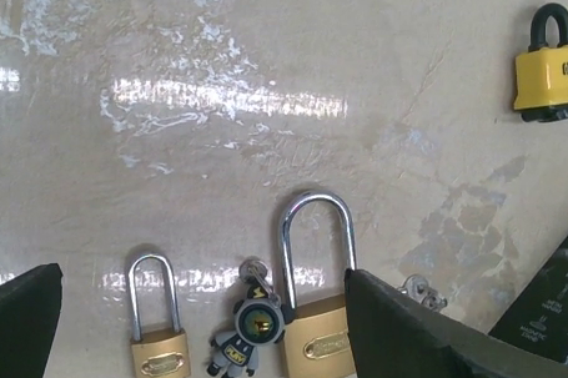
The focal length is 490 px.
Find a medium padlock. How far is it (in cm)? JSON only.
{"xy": [160, 351], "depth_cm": 25.6}
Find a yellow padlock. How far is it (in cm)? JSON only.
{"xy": [557, 85], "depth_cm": 28.5}
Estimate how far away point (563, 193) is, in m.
0.338
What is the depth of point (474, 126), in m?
0.307
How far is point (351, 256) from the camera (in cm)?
28.9
